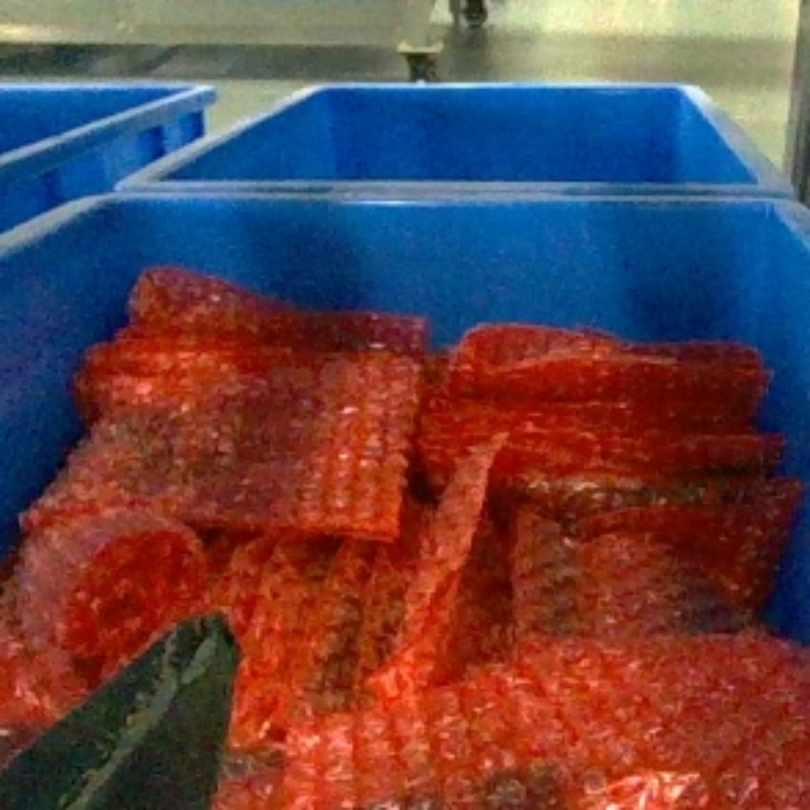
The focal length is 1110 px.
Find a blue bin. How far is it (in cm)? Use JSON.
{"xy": [395, 139], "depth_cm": 99.7}
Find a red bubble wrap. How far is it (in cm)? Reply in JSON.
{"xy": [296, 450], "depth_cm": 42.8}
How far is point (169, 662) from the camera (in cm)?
8.9
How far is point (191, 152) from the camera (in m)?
0.668
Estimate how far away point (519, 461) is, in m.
0.442
